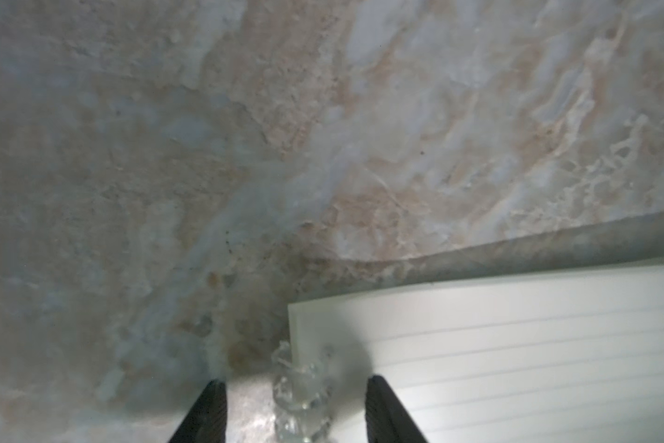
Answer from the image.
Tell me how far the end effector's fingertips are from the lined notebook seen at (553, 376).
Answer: 9.0 centimetres.
